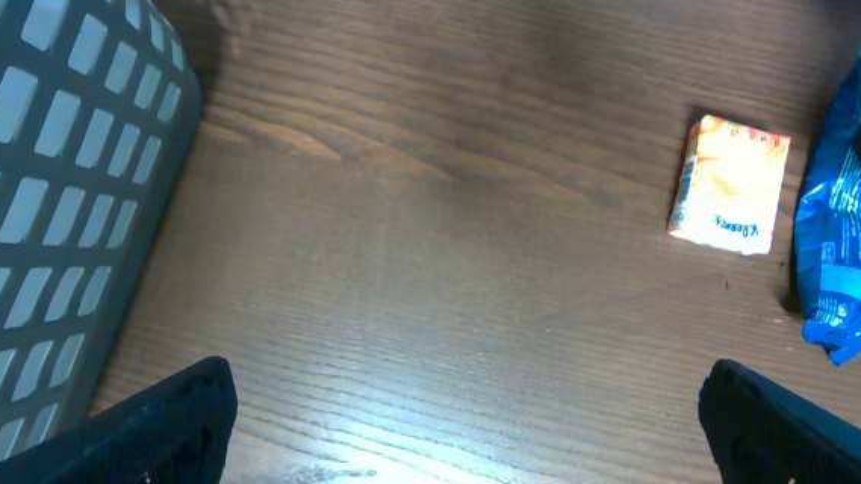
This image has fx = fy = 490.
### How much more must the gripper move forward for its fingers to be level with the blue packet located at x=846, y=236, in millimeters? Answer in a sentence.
The axial distance from the jaws to the blue packet located at x=846, y=236 is 186 millimeters.

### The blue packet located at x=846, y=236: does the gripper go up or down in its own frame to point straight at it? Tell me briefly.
It's down in the gripper's frame.

